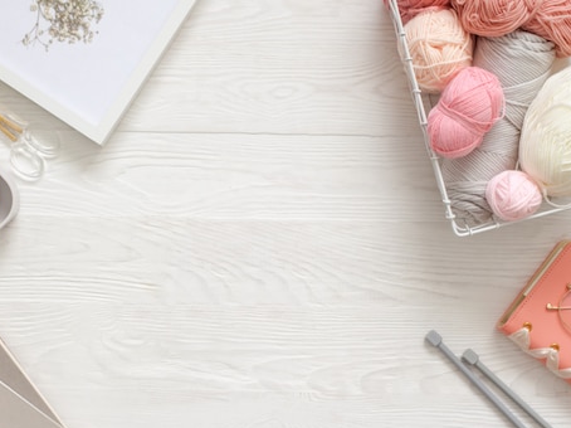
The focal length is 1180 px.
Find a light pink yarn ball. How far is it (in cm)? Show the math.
Location: (465, 112)
Endpoints: (438, 154), (491, 73)
Size in the image = √((491 - 438)² + (154 - 73)²) = 97 px
Actual size ≈ 10.0 cm
Distance = focal length · actual size / size in the image = 1180 · 10.0 / 97 = 121.6 cm
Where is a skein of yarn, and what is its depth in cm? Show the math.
Location: (502, 139)
Endpoints: (464, 222), (530, 33)
Size in the image = √((530 - 464)² + (222 - 33)²) = 200 px
Actual size ≈ 21.3 cm
Distance = focal length · actual size / size in the image = 1180 · 21.3 / 200 = 125.7 cm
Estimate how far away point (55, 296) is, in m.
1.352
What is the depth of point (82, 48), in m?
1.327
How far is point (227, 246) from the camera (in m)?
1.352
